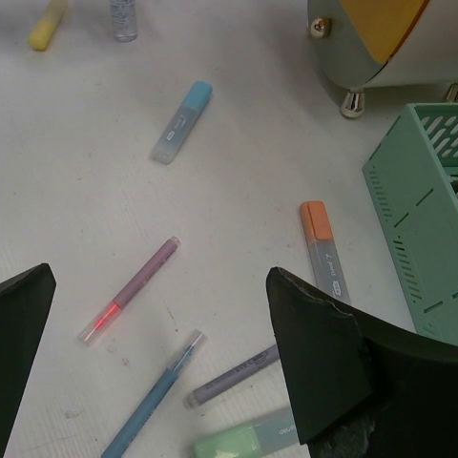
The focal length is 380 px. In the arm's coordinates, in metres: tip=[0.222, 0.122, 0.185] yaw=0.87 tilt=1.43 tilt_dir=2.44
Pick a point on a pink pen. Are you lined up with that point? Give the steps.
Pink pen: at (132, 289)
Spot straight below the gripper: (160, 367)
Offset right in the picture: about -0.025 m
Offset up in the picture: about 0.062 m
Picture right, in the arm's axes = (cos(yaw), sin(yaw)) = (cos(0.87), sin(0.87)) = (0.645, 0.764)
Picture up, in the arm's axes = (-sin(yaw), cos(yaw)) = (-0.764, 0.645)
Move = offset right * picture right + offset up * picture up = -0.025 * (0.645, 0.764) + 0.062 * (-0.764, 0.645) = (-0.063, 0.021) m
Target = tip + move = (0.222, 0.122) + (-0.063, 0.021) = (0.159, 0.143) m
Length of the move = sqrt((-0.063)^2 + 0.021^2) = 0.066 m
Lined up (within 0.02 m)? 0.066 >= 0.02, so no
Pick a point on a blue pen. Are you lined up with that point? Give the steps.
Blue pen: at (154, 394)
Spot straight below the gripper: (160, 367)
Offset right in the picture: about -0.003 m
Offset up in the picture: about -0.021 m
Picture right, in the arm's axes = (cos(yaw), sin(yaw)) = (cos(0.87), sin(0.87)) = (0.645, 0.764)
Picture up, in the arm's axes = (-sin(yaw), cos(yaw)) = (-0.764, 0.645)
Move = offset right * picture right + offset up * picture up = -0.003 * (0.645, 0.764) + (-0.021) * (-0.764, 0.645) = (0.014, -0.016) m
Target = tip + move = (0.222, 0.122) + (0.014, -0.016) = (0.236, 0.106) m
Length of the move = sqrt(0.014^2 + (-0.016)^2) = 0.021 m
Lined up (within 0.02 m)? 0.021 >= 0.02, so no
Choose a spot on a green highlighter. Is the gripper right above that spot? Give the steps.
Green highlighter: at (251, 441)
Spot straight below the gripper: (160, 367)
Offset right in the picture: about 0.065 m
Offset up in the picture: about -0.052 m
Picture right, in the arm's axes = (cos(yaw), sin(yaw)) = (cos(0.87), sin(0.87)) = (0.645, 0.764)
Picture up, in the arm's axes = (-sin(yaw), cos(yaw)) = (-0.764, 0.645)
Move = offset right * picture right + offset up * picture up = 0.065 * (0.645, 0.764) + (-0.052) * (-0.764, 0.645) = (0.082, 0.016) m
Target = tip + move = (0.222, 0.122) + (0.082, 0.016) = (0.304, 0.138) m
Length of the move = sqrt(0.082^2 + 0.016^2) = 0.084 m
Lined up (within 0.02 m)? 0.084 >= 0.02, so no
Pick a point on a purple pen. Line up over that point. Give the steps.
Purple pen: at (237, 372)
Spot straight below the gripper: (160, 367)
Offset right in the picture: about 0.060 m
Offset up in the picture: about -0.004 m
Picture right, in the arm's axes = (cos(yaw), sin(yaw)) = (cos(0.87), sin(0.87)) = (0.645, 0.764)
Picture up, in the arm's axes = (-sin(yaw), cos(yaw)) = (-0.764, 0.645)
Move = offset right * picture right + offset up * picture up = 0.060 * (0.645, 0.764) + (-0.004) * (-0.764, 0.645) = (0.042, 0.043) m
Target = tip + move = (0.222, 0.122) + (0.042, 0.043) = (0.264, 0.165) m
Length of the move = sqrt(0.042^2 + 0.043^2) = 0.060 m
Lined up already (within 0.02 m)? 0.060 >= 0.02, so no
